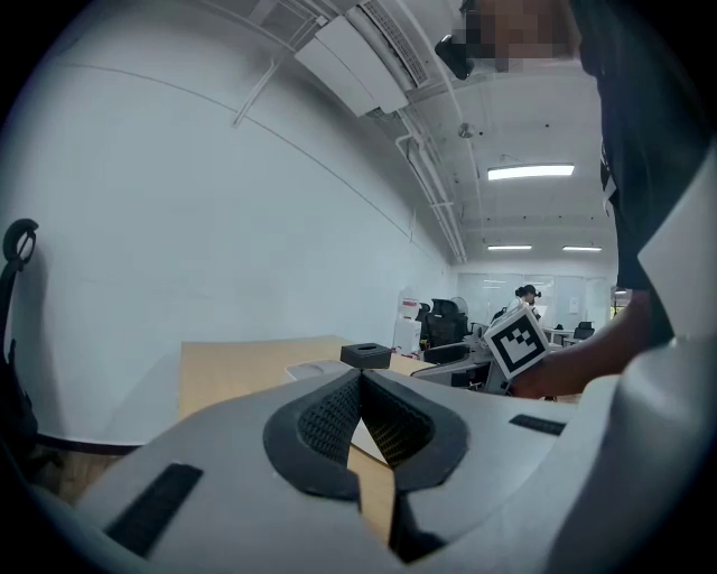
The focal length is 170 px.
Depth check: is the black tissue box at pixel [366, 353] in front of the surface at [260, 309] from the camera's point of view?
Yes.

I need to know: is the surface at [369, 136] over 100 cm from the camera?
Yes.

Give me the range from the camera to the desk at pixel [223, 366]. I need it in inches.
19.4

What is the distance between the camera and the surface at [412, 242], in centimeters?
264.7

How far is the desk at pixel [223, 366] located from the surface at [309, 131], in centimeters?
168.7

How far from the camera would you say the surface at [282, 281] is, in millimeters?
1043

